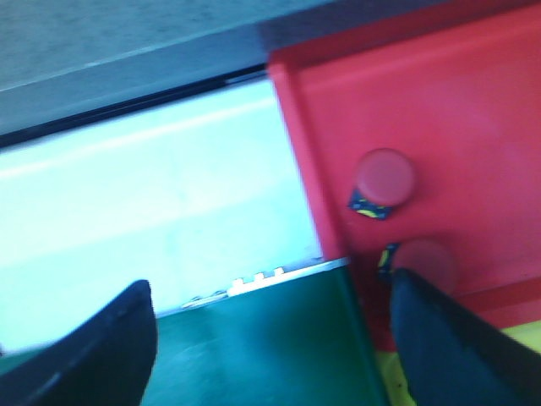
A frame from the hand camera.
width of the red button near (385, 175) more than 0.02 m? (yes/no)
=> Yes.
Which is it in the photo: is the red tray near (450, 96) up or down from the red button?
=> up
